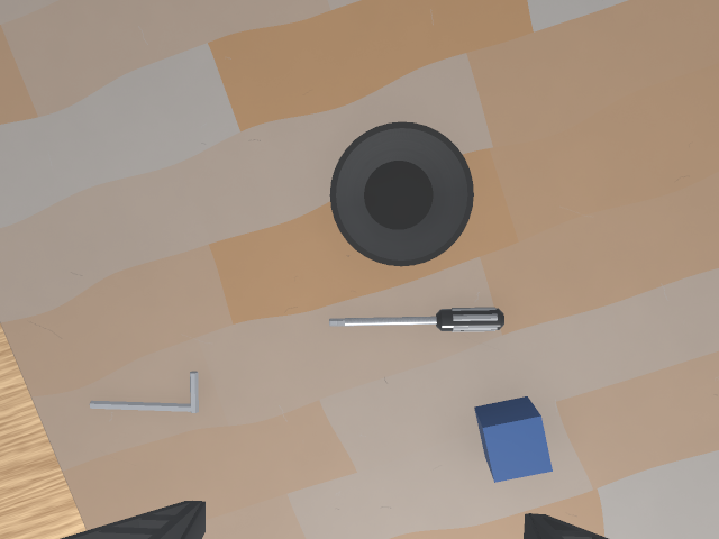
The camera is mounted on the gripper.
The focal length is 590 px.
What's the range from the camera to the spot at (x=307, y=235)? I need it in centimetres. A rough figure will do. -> 38 cm
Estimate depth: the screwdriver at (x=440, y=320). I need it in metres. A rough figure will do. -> 0.37 m
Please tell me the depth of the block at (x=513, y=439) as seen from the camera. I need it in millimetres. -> 356 mm
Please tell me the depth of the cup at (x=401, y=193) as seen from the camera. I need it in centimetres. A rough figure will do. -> 37 cm
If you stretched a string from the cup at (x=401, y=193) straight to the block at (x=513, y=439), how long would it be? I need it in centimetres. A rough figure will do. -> 16 cm
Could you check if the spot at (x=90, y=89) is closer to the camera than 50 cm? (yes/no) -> yes
